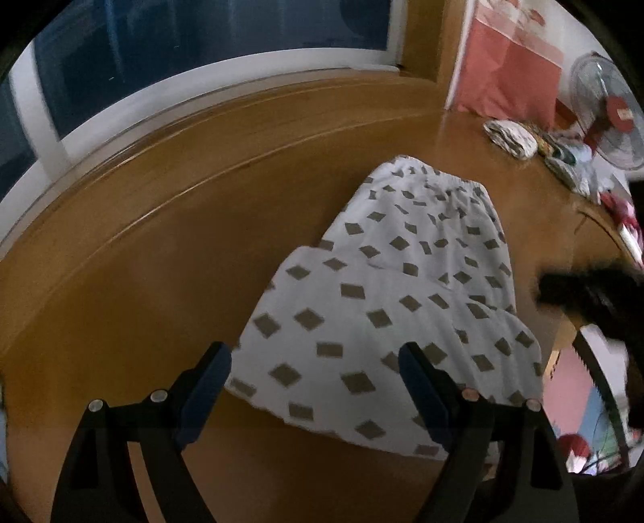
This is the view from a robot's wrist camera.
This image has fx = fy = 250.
Along the viewing direction, how far away is the point at (176, 223)?
Answer: 10 in
Along the viewing direction, how far away is the point at (174, 226)?
Answer: 10 in
Along the viewing direction, how far away is the point at (167, 179)?
Answer: 10 in
Along the viewing direction, how far away is the point at (291, 134)?
Answer: 13 in
Along the viewing direction, how far away is the point at (125, 347)?
Answer: 7 in
